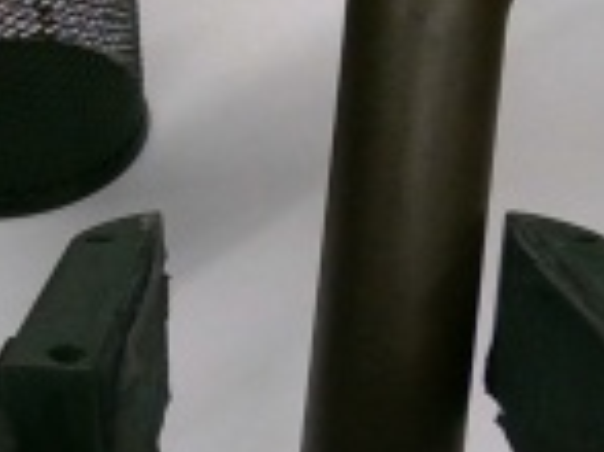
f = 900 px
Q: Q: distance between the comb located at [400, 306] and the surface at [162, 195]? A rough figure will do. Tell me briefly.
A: My estimate is 7 inches.
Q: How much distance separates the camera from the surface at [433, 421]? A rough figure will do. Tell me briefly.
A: Depth: 4 inches.
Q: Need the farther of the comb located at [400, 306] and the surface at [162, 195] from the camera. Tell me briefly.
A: It's the surface at [162, 195].
